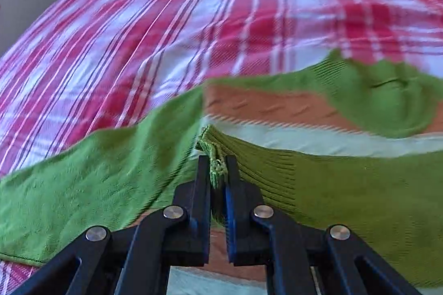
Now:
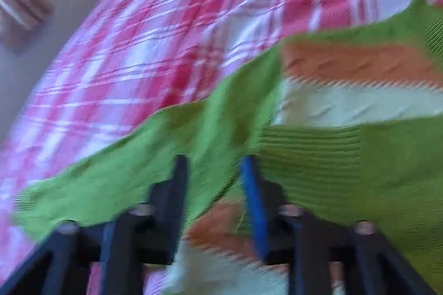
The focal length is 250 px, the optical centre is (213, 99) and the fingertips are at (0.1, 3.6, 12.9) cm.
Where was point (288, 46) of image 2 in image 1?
[210, 87]
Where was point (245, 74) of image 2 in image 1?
[172, 107]
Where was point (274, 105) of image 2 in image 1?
[195, 136]
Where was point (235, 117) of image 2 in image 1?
[161, 143]
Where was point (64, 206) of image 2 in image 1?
out of view
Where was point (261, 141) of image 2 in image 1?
[183, 165]
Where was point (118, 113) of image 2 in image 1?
[55, 129]
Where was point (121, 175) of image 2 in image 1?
[56, 188]
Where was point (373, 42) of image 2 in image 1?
[286, 89]
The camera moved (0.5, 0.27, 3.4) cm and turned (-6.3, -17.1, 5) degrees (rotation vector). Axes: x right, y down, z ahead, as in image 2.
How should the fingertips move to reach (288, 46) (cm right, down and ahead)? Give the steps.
Match in image 1: (210, 87)
Lens distortion: small
With the camera's turn undone = (210, 87) rotated by (6.3, 17.1, -5) degrees = (285, 55)
Disparity in y = 55 - 46 = 9 px, too small to triangulate
Depth: about 19.4 cm
Right of the camera: about 6.1 cm
Down from the camera: about -4.3 cm
From the fingertips = (right, down, depth) - fingertips = (6.1, -4.3, 19.4) - (0.1, 3.6, 12.9) = (6.0, -7.9, 6.5) cm
If I closed now, would that point be between the fingertips? no
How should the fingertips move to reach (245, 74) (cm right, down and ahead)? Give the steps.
Match in image 1: (172, 107)
Lens distortion: small
With the camera's turn undone = (172, 107) rotated by (6.3, 17.1, -5) degrees = (247, 80)
Disparity in y = 80 - 74 = 6 px, too small to triangulate
Depth: about 20.6 cm
Right of the camera = (x - centre x) * depth / focal length = (245 - 213) * 20.6 / 250 = 2.6 cm
Down from the camera = (y - centre y) * depth / focal length = (74 - 99) * 20.6 / 250 = -2.1 cm
From the fingertips = (right, down, depth) - fingertips = (2.6, -2.1, 20.6) - (0.1, 3.6, 12.9) = (2.5, -5.7, 7.7) cm
If I closed now, would that point be between the fingertips? no
